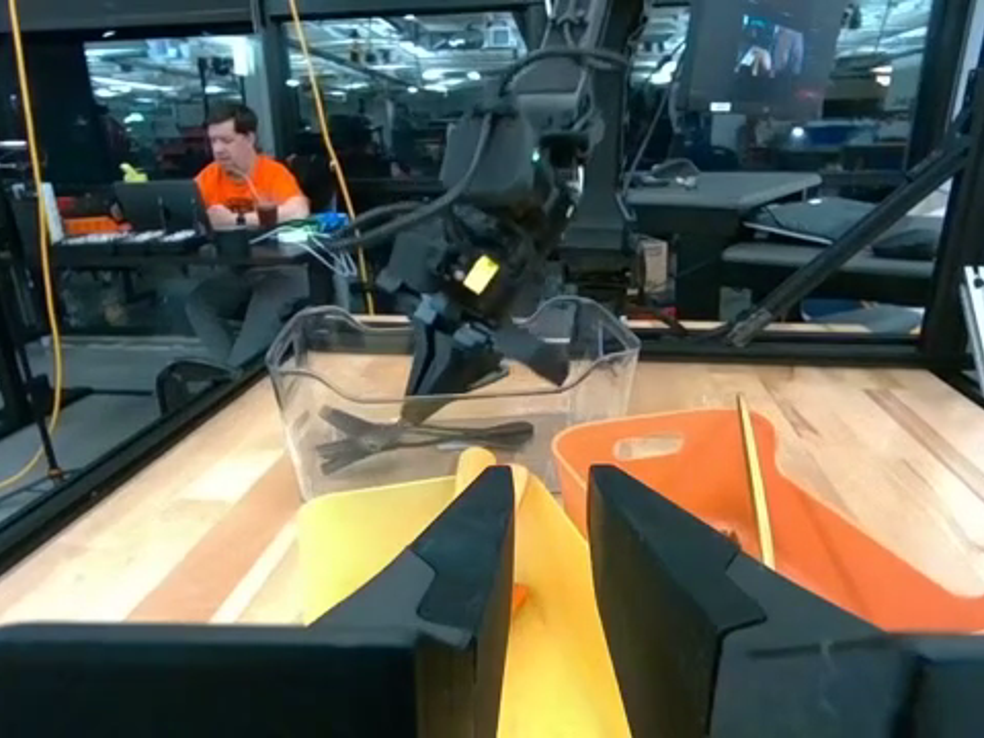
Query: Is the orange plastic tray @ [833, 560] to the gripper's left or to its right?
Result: For the orange plastic tray @ [833, 560], it's right.
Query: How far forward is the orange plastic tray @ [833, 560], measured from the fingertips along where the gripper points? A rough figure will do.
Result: 0.20 meters or so.
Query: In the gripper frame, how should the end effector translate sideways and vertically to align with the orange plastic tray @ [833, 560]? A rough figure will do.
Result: It's 0.18 meters right and 0.16 meters down in the gripper's frame.
